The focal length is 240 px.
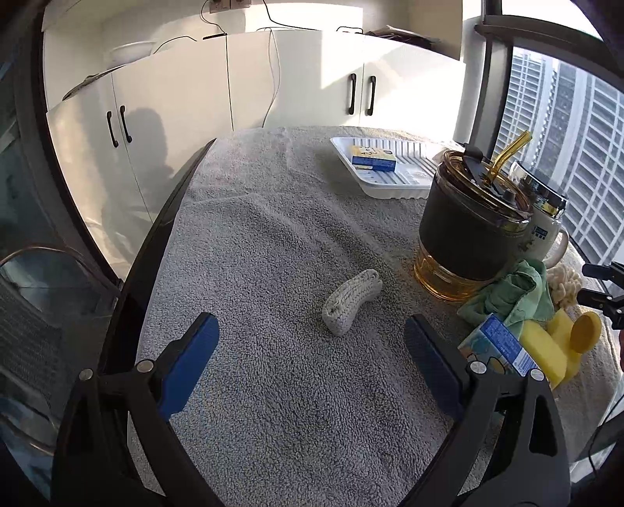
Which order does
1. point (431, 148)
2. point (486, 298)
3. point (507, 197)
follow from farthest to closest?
1. point (431, 148)
2. point (486, 298)
3. point (507, 197)

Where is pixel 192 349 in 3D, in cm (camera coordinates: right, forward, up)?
(-4.6, 8.1, -4.0)

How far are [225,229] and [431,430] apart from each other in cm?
26.9

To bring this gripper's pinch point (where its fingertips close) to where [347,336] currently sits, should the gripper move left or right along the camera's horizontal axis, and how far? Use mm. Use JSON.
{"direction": "right", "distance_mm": 28}

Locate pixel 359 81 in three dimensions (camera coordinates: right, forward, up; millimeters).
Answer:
(146, 567, 489)

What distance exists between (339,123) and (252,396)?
71.8 centimetres

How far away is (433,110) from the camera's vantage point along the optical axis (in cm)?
63.9

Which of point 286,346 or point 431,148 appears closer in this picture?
point 286,346

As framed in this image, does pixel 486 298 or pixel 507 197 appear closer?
pixel 507 197

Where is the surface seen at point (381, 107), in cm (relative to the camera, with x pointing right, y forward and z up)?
(22.1, 62.9, 43.7)

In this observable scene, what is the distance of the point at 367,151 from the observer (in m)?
0.363

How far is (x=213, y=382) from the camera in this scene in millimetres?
139

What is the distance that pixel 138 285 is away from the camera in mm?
197

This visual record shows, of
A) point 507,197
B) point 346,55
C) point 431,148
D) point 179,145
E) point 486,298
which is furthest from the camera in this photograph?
point 179,145

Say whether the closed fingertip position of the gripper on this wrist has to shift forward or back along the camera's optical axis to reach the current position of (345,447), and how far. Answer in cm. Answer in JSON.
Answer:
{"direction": "back", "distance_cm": 2.2}

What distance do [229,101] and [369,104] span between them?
1.350ft

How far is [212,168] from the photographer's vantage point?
374 mm

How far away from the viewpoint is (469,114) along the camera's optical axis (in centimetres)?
64.4

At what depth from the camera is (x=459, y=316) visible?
0.163 m

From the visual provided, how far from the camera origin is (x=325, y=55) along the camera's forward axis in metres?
0.505

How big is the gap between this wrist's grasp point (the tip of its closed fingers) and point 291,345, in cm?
4.8

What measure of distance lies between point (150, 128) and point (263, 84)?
373 mm

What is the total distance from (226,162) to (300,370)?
0.369m

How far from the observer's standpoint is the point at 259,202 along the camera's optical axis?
11.34 inches

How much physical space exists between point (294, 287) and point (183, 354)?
0.131m

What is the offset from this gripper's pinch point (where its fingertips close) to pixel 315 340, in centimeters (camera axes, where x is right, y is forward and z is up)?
(0.4, 3.6, -3.2)

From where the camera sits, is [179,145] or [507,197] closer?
[507,197]
